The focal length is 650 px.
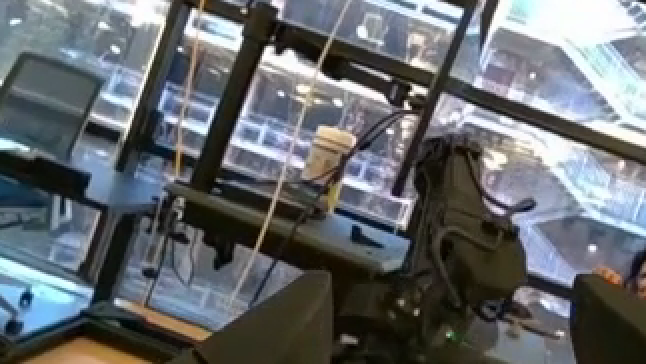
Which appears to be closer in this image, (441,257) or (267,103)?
(441,257)

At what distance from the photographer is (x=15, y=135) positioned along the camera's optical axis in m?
3.06

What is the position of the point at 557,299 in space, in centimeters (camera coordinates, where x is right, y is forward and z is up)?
(127.3, 339.8, -63.6)

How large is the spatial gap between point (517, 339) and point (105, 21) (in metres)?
3.05

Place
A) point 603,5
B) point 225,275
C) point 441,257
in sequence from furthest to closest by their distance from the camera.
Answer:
1. point 603,5
2. point 225,275
3. point 441,257

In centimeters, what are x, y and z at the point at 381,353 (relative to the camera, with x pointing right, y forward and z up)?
(5.1, 55.9, -14.9)

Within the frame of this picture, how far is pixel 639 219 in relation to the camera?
11.042 ft

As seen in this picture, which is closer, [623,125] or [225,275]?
[225,275]

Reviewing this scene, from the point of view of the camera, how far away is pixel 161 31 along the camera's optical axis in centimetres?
357.7

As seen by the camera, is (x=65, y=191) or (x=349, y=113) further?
(x=349, y=113)

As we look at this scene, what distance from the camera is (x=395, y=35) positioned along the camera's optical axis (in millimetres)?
3479

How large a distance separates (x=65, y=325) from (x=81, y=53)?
123.37 inches

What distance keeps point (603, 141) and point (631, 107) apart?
0.786 ft

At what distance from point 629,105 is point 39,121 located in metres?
2.96

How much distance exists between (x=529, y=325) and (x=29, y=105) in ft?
8.49

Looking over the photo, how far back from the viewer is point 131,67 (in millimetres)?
3606

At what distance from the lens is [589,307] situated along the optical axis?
0.303 feet

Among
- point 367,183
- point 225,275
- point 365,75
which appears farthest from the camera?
point 367,183

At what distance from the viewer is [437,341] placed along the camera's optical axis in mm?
529

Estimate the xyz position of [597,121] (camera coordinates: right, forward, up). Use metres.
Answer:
(1.487, 3.376, 0.331)

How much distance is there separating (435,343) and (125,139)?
3289 millimetres

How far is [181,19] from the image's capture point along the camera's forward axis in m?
3.58

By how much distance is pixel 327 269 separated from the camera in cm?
119.5
